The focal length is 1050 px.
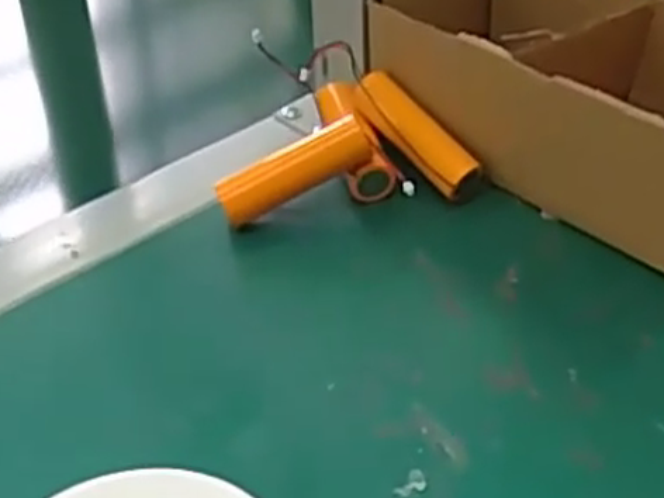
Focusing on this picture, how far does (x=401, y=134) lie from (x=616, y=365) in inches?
5.99

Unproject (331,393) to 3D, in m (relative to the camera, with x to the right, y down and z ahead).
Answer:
(0.000, 0.056, 0.405)

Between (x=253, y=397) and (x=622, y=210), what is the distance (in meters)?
0.18

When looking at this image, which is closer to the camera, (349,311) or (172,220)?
(349,311)

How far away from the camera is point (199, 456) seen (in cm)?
38.2

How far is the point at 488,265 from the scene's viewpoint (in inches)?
17.95

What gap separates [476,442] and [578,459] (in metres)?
0.04

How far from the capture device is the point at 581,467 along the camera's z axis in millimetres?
370

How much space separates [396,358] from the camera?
41.6 cm

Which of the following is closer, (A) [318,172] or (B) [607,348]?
(B) [607,348]

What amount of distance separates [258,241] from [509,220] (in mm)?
116

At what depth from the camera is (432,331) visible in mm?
427

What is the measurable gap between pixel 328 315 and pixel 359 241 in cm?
5.1

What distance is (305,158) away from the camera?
1.540 ft

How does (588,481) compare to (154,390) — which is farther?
(154,390)

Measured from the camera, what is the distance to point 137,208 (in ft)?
1.60

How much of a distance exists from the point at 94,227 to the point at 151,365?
84 mm

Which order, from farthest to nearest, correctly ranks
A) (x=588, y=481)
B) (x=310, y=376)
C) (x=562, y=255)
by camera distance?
(x=562, y=255)
(x=310, y=376)
(x=588, y=481)

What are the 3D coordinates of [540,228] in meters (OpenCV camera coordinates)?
(0.095, -0.009, 0.474)

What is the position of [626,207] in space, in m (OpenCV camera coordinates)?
(0.128, -0.018, 0.447)

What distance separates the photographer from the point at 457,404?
1.294 ft

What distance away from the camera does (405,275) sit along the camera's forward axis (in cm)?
45.6

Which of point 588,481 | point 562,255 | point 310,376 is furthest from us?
point 562,255
